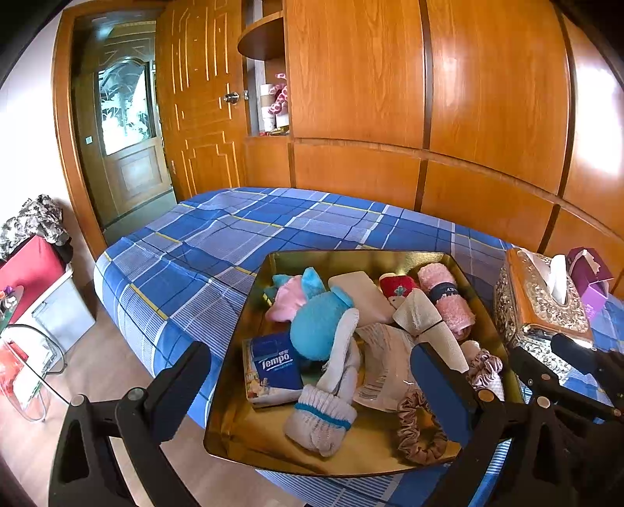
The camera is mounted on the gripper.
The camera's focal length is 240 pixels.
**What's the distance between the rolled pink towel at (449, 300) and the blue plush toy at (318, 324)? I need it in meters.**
0.174 meters.

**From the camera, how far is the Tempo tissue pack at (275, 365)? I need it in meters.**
0.215 meters.

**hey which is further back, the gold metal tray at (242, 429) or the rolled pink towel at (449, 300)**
The rolled pink towel.

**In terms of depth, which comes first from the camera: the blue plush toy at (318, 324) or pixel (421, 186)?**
The blue plush toy at (318, 324).

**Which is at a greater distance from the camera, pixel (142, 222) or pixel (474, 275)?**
Pixel (142, 222).

